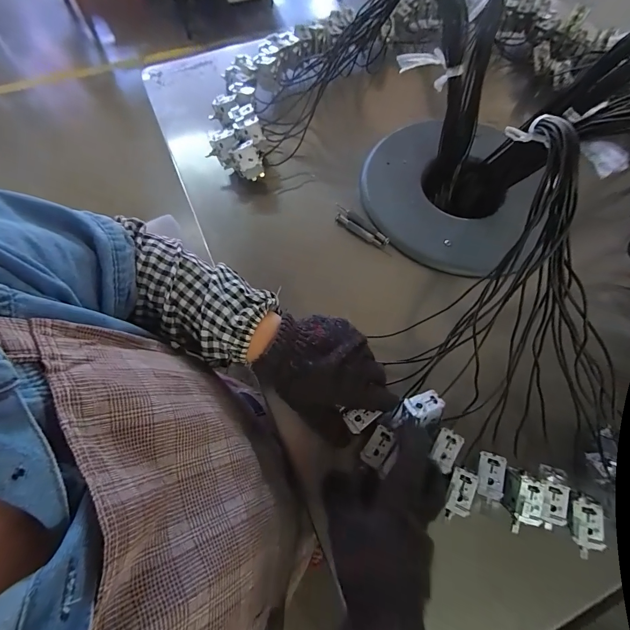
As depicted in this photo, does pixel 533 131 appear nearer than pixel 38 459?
No

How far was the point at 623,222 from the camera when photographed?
541 millimetres

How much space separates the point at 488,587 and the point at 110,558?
40.2 cm

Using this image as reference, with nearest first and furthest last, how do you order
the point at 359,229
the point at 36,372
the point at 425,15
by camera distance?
the point at 36,372 → the point at 359,229 → the point at 425,15

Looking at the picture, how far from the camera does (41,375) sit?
17.9cm

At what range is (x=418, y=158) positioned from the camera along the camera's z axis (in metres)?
0.531

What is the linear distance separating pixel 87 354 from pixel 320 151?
1.707ft

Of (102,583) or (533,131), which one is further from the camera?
(533,131)

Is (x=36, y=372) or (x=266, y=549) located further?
(x=266, y=549)

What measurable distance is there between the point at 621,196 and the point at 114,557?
0.800 meters

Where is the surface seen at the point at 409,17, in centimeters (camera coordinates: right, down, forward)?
(18.9, -59.4, 66.9)

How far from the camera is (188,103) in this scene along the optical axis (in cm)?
66.5

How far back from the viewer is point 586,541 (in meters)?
0.305

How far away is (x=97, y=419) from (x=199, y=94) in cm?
68.9

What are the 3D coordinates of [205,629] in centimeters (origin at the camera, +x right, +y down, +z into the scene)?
(-5.9, 17.0, 18.2)

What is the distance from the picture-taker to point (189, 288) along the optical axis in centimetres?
31.4

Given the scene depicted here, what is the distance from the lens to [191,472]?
0.226m

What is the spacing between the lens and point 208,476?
232mm

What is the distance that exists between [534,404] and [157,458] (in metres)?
0.421

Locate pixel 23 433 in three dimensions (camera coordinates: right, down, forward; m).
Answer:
(-0.130, 0.053, 0.150)

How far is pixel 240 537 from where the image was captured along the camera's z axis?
8.64 inches

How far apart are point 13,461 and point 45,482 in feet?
0.052

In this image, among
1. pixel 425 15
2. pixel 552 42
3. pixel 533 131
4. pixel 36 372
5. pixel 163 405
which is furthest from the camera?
pixel 425 15
